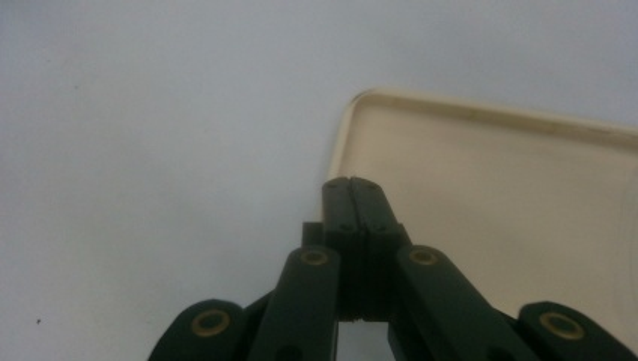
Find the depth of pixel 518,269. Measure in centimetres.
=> 12.3
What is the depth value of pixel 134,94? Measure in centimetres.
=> 16.6
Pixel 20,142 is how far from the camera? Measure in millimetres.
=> 170
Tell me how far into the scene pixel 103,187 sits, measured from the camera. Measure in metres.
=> 0.157
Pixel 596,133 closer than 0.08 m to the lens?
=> No
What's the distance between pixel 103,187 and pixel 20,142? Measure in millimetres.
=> 58
